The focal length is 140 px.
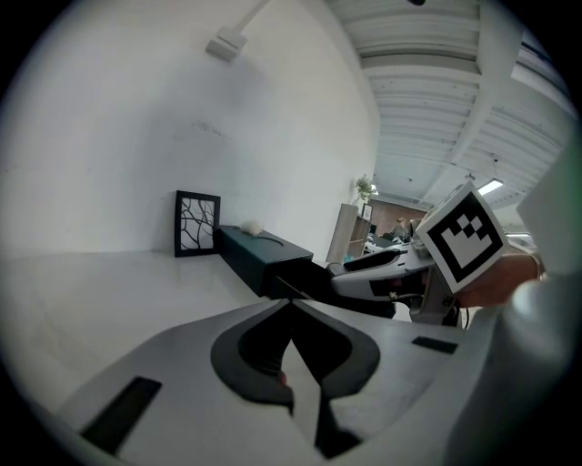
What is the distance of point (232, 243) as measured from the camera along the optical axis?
11.42 inches

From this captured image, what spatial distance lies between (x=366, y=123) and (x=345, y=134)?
0.650 m

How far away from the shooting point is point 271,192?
47.7 cm

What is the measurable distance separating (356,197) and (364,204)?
0.395 meters

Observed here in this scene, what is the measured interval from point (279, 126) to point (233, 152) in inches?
8.13

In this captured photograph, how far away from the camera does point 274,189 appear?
48.1cm

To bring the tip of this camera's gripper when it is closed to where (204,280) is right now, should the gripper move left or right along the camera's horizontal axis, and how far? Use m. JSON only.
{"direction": "left", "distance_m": 0.171}

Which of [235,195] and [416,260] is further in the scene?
[235,195]

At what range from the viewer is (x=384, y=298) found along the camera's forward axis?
0.122 m

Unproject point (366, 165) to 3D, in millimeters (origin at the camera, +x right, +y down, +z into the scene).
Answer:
(834, -736, 1282)

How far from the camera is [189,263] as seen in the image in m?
0.264

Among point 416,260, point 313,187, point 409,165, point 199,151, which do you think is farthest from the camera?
point 409,165

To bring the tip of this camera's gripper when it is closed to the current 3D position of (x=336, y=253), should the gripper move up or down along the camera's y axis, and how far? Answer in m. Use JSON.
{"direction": "down", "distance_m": 0.101}

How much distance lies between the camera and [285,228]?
0.586 m

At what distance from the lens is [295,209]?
0.600m

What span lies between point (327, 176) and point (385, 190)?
484.4 cm

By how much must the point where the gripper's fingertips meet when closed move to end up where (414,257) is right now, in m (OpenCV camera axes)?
(0.121, -0.029, 0.003)

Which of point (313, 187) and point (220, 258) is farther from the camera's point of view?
point (313, 187)

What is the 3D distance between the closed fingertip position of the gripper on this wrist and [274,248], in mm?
196

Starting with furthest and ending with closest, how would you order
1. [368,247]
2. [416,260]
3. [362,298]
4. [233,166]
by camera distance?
1. [368,247]
2. [233,166]
3. [362,298]
4. [416,260]

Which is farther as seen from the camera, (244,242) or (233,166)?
(233,166)

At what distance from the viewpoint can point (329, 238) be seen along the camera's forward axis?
986 mm

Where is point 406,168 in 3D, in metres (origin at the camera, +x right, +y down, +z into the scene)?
(2.788, -1.535, 2.505)

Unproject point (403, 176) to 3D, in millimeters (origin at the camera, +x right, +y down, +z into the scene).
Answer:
(2997, -1510, 2864)

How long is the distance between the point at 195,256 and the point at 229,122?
14.28 inches

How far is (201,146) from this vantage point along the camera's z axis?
267 mm
